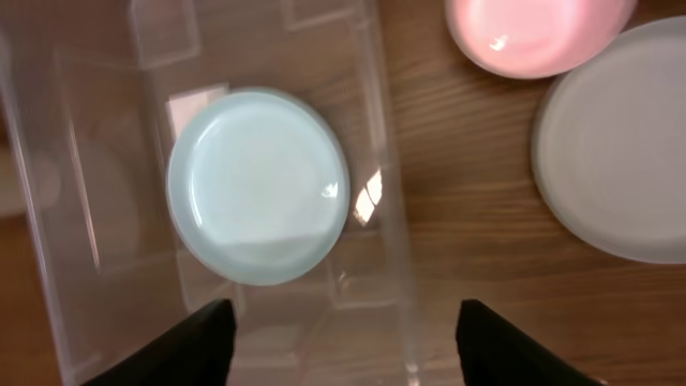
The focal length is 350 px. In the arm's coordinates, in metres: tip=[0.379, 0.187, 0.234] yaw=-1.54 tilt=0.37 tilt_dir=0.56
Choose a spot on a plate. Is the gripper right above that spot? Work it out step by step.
Plate: pixel (258, 180)
Spot straight below the gripper: (390, 200)
Error right in the picture ≈ -0.128 m
Error up in the picture ≈ 0.018 m
Picture right, in the arm's axes = (cos(yaw), sin(yaw)) = (cos(-1.54), sin(-1.54)) = (0.031, -1.000)
Picture up, in the arm's axes = (-sin(yaw), cos(yaw)) = (1.000, 0.031)
Move = error right × picture right + error up × picture up = -0.128 × (0.031, -1.000) + 0.018 × (1.000, 0.031) = (0.014, 0.129) m
New position = tip + move = (0.379, 0.187) + (0.014, 0.129) = (0.393, 0.316) m
Length of the move = √(0.014² + 0.129²) = 0.130 m
Lined up (within 0.02 m)? 0.130 ≥ 0.02, so no
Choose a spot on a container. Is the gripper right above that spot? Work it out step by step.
Container: pixel (103, 59)
Spot straight below the gripper: (390, 200)
Error right in the picture ≈ -0.283 m
Error up in the picture ≈ 0.137 m
Picture right, in the arm's axes = (cos(yaw), sin(yaw)) = (cos(-1.54), sin(-1.54)) = (0.031, -1.000)
Picture up, in the arm's axes = (-sin(yaw), cos(yaw)) = (1.000, 0.031)
Move = error right × picture right + error up × picture up = -0.283 × (0.031, -1.000) + 0.137 × (1.000, 0.031) = (0.128, 0.287) m
New position = tip + move = (0.379, 0.187) + (0.128, 0.287) = (0.507, 0.474) m
Length of the move = √(0.128² + 0.287²) = 0.314 m
Lined up (within 0.02 m)? 0.314 ≥ 0.02, so no
